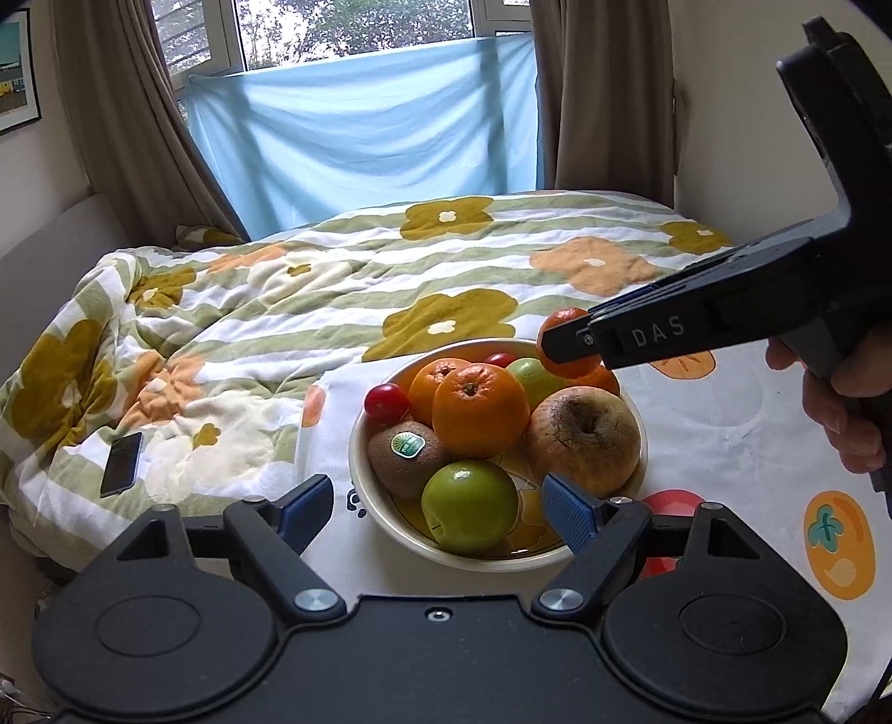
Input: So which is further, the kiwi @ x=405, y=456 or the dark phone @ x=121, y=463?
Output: The dark phone is the more distant one.
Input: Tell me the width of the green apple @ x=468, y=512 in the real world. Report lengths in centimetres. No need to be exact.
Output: Around 5 centimetres, I'd say.
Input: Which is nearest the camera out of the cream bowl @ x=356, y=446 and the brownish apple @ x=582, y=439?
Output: That would be the brownish apple.
